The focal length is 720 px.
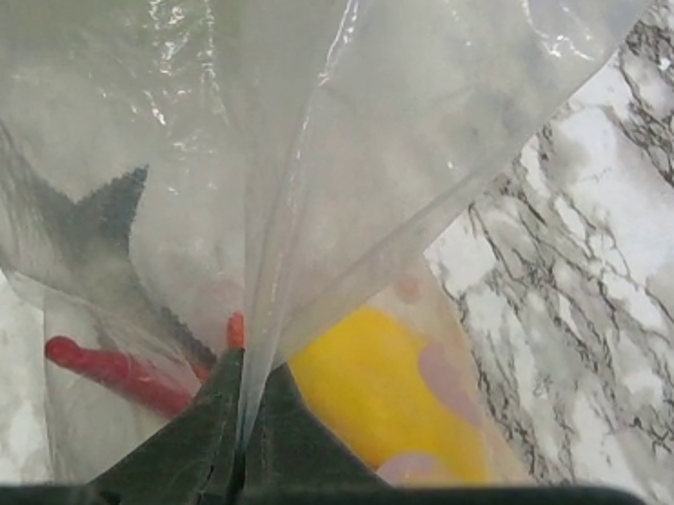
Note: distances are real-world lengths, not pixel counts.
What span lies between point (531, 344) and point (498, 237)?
54 millimetres

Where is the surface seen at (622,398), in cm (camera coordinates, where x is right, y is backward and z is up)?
(12.6, -32.2, -6.5)

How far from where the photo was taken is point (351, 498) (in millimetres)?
34

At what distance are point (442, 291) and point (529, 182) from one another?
0.074 meters

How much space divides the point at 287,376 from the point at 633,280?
264 millimetres

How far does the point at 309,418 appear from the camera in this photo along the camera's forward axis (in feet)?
0.338

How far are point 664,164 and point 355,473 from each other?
1.098 ft

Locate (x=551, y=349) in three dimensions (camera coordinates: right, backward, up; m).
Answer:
(0.097, -0.329, -0.044)

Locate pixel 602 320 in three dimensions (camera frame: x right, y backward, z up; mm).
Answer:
(121, -336, -31)

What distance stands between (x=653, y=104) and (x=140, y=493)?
1.225 feet

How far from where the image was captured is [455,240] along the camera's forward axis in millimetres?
348

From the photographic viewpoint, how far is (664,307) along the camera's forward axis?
34.0 centimetres

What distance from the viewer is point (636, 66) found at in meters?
0.391

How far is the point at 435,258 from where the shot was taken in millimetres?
343

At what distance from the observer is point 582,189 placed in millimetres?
361

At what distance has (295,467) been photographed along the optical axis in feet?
0.278

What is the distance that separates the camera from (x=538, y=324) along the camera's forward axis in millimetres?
333

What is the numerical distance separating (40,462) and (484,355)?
0.661 ft
